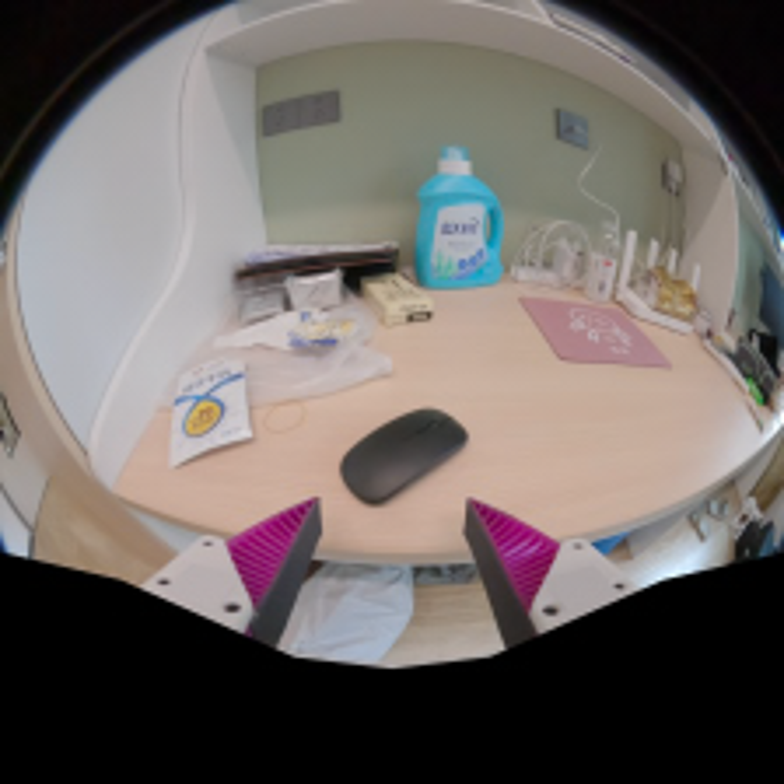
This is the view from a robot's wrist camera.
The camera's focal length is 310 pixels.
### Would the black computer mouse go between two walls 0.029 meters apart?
no

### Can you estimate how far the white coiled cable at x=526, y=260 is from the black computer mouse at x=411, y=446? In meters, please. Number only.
0.575

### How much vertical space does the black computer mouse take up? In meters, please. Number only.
0.021

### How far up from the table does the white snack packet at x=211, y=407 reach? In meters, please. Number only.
0.017

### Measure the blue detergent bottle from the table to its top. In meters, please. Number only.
0.250

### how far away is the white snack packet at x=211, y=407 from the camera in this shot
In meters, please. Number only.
0.285

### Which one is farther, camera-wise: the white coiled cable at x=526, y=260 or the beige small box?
white coiled cable

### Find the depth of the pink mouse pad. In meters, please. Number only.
0.418

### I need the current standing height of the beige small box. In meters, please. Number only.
0.033

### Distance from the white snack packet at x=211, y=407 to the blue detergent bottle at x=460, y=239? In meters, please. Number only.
0.463

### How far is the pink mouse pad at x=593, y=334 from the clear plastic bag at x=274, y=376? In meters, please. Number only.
0.477

